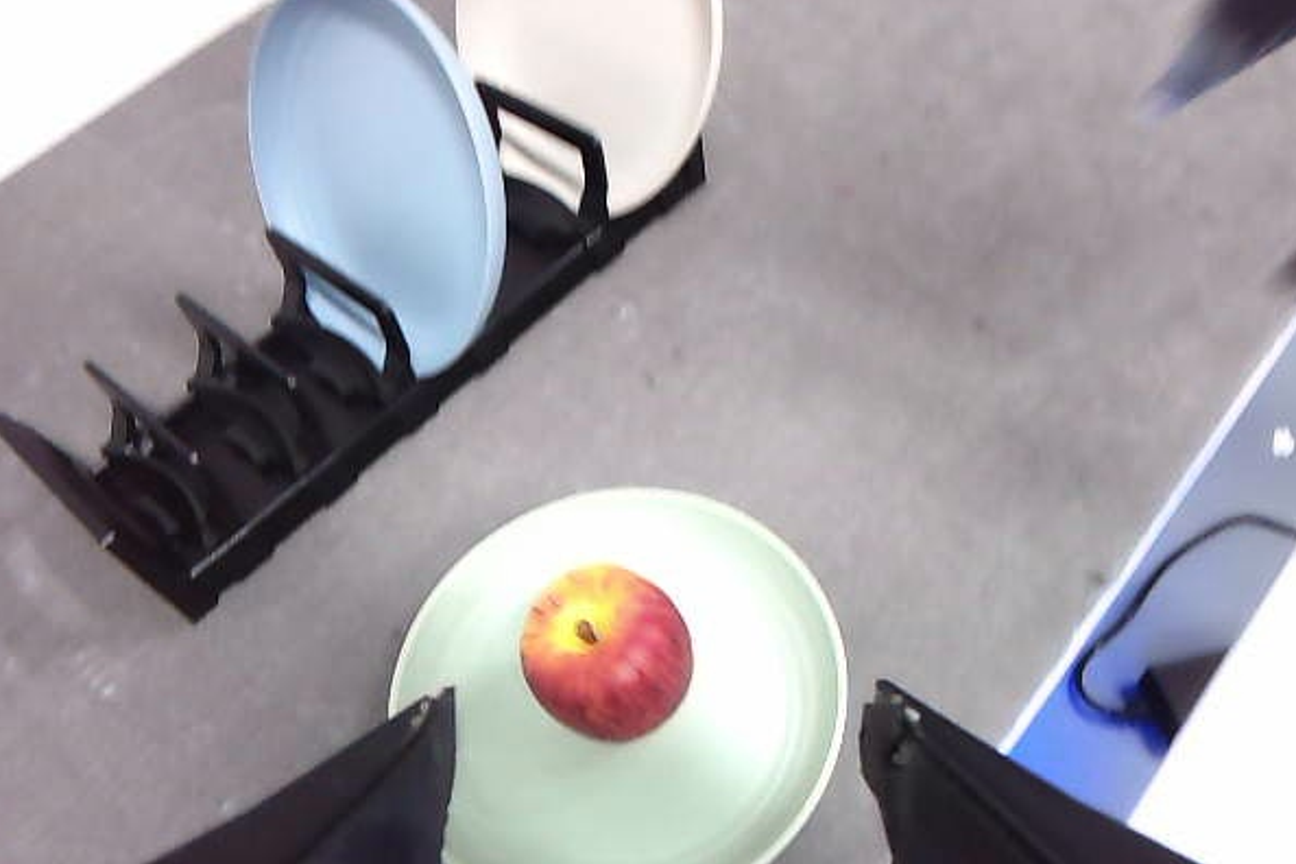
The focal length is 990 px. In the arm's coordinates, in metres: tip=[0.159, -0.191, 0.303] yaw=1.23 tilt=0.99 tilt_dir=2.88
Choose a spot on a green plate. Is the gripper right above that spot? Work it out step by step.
Green plate: at (574, 832)
Going straight down, the gripper lands: below the picture
Gap right in the picture: about -0.076 m
Gap up in the picture: about 0.085 m
Picture right, in the arm's axes = (cos(yaw), sin(yaw)) = (cos(1.23), sin(1.23)) = (0.334, 0.942)
Picture up, in the arm's axes = (-sin(yaw), cos(yaw)) = (-0.942, 0.334)
Move = gap right * picture right + gap up * picture up = -0.076 * (0.334, 0.942) + 0.085 * (-0.942, 0.334) = (-0.105, -0.043) m
Goal = tip + move = (0.159, -0.191) + (-0.105, -0.043) = (0.054, -0.234) m
Distance to move = sqrt((-0.105)^2 + (-0.043)^2) = 0.113 m
Lined up (within 0.02 m)? 0.113 >= 0.02, so no
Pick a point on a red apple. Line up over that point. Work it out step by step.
Red apple: at (605, 642)
Going straight down, the gripper lands: below the picture
Gap right in the picture: about -0.055 m
Gap up in the picture: about 0.148 m
Picture right, in the arm's axes = (cos(yaw), sin(yaw)) = (cos(1.23), sin(1.23)) = (0.334, 0.942)
Picture up, in the arm's axes = (-sin(yaw), cos(yaw)) = (-0.942, 0.334)
Move = gap right * picture right + gap up * picture up = -0.055 * (0.334, 0.942) + 0.148 * (-0.942, 0.334) = (-0.158, -0.002) m
Goal = tip + move = (0.159, -0.191) + (-0.158, -0.002) = (0.001, -0.193) m
Distance to move = sqrt((-0.158)^2 + (-0.002)^2) = 0.158 m
Lined up to begin with (within 0.02 m)? 0.158 >= 0.02, so no
